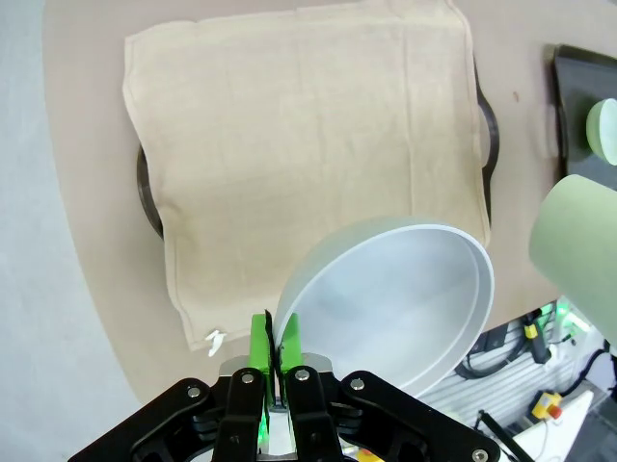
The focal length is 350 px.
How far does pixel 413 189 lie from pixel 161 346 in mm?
367

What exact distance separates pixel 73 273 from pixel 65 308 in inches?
5.67

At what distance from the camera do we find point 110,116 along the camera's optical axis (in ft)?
1.082

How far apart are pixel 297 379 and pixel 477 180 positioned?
1.301 ft

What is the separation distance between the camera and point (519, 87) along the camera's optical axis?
1.328 ft

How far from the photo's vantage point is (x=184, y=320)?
40.1 centimetres

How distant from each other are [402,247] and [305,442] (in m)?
0.108

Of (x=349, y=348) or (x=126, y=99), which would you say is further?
(x=126, y=99)

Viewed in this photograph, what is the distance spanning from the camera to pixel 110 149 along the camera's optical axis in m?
0.339

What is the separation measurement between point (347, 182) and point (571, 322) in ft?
2.520

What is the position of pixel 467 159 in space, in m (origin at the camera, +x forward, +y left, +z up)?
(0.404, -0.211, 0.100)

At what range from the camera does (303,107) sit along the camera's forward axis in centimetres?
36.1

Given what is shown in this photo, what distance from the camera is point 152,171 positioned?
1.095 ft

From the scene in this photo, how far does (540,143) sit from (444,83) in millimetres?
204

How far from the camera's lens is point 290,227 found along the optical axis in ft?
1.272

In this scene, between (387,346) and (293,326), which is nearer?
(293,326)

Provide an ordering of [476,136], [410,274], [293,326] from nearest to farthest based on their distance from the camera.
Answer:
[293,326], [410,274], [476,136]

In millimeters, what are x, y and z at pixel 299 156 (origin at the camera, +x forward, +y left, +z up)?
(373, 2, 89)

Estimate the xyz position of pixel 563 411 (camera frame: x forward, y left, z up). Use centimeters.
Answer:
(77.6, -82.1, -54.3)

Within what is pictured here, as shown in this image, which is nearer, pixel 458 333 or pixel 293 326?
pixel 293 326

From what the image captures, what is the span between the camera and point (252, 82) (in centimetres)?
34.5

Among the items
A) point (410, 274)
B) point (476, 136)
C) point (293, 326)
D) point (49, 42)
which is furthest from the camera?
point (476, 136)

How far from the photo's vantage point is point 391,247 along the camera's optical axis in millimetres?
164
